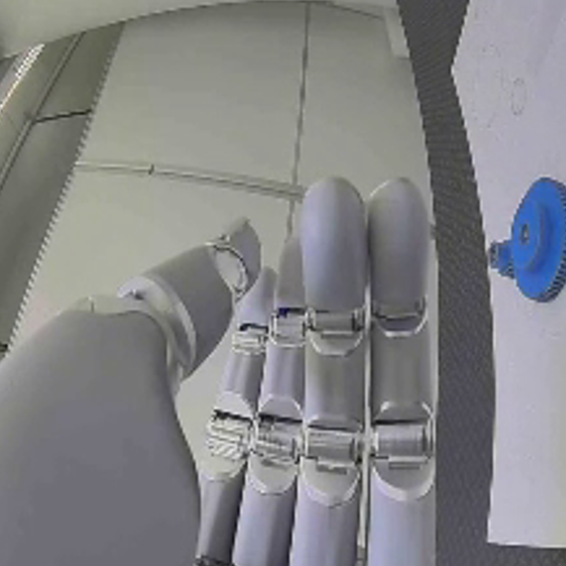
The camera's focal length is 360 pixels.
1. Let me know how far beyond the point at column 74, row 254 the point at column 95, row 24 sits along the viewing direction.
It's 0.20 m farther away.
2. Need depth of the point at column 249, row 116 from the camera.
Approximately 1.27 m.
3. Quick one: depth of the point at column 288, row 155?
About 1.22 m from the camera.
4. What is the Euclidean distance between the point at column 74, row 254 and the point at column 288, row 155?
Somewhere around 0.79 m.
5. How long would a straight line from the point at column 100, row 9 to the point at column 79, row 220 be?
About 0.77 m apart.
